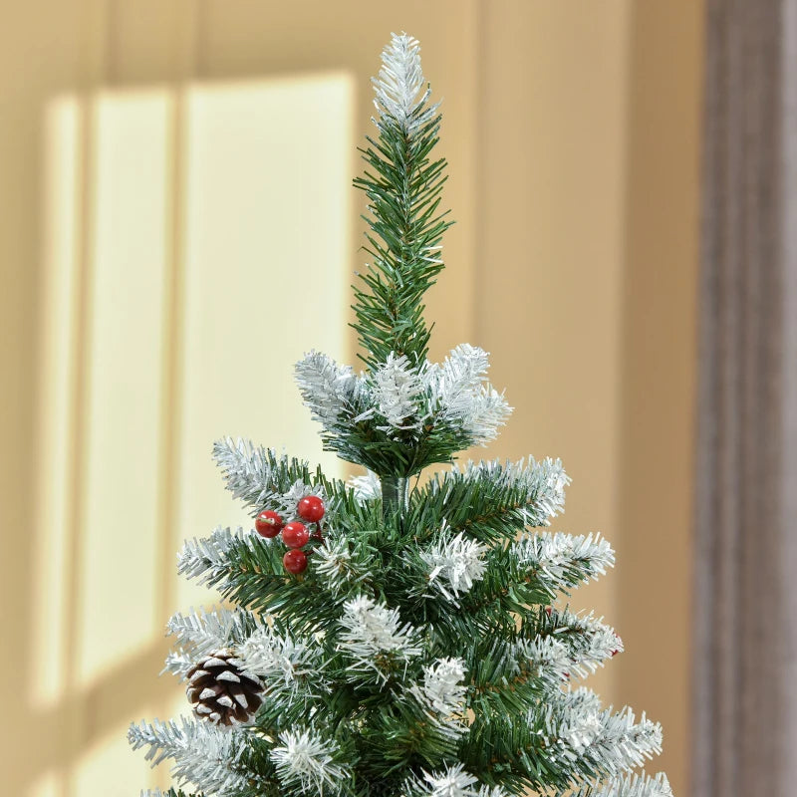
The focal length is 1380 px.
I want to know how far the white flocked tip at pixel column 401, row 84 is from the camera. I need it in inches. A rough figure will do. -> about 33in
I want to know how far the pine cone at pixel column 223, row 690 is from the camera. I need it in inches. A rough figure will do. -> about 32in
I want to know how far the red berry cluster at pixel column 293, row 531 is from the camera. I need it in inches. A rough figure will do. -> about 31in
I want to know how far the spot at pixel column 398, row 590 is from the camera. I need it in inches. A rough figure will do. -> about 33in
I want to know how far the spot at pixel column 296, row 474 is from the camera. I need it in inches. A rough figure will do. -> about 34in
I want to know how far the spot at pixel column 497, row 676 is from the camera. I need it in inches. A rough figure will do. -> about 33in
